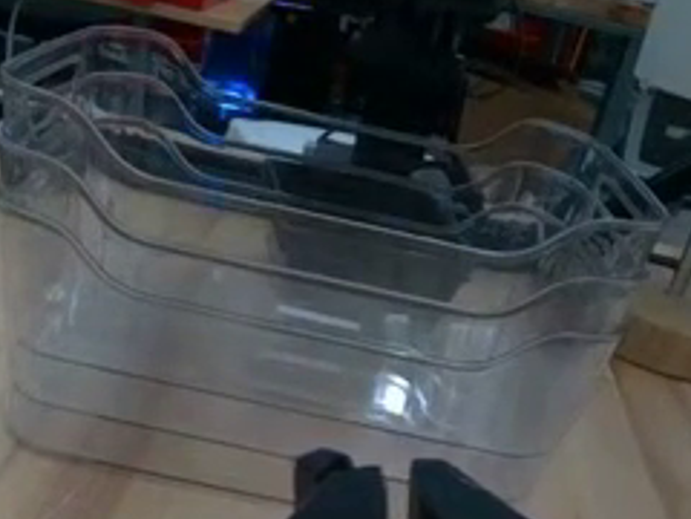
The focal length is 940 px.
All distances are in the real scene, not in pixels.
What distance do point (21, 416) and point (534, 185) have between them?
0.254 meters

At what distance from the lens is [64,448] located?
38.4 cm

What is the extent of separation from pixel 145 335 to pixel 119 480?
6.5cm

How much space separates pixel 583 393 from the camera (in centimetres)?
36.7

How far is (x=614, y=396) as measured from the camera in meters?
0.570

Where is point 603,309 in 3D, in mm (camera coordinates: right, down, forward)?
(96, 19, 350)

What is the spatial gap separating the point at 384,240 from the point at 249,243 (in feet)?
0.160

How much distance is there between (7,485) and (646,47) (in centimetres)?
46.2

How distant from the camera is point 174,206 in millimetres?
335

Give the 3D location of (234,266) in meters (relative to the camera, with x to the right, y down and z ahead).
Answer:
(-0.041, 0.003, 0.344)

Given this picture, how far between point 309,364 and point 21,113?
0.139 meters

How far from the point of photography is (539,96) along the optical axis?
2616 mm

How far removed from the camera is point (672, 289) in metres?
0.679

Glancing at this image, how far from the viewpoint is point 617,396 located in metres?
0.571

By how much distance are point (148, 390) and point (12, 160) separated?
4.04 inches

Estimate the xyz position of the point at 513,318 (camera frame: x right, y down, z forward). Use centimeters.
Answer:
(6.3, 2.3, 35.0)

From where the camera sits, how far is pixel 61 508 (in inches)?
13.72

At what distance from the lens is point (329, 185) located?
40.9 centimetres
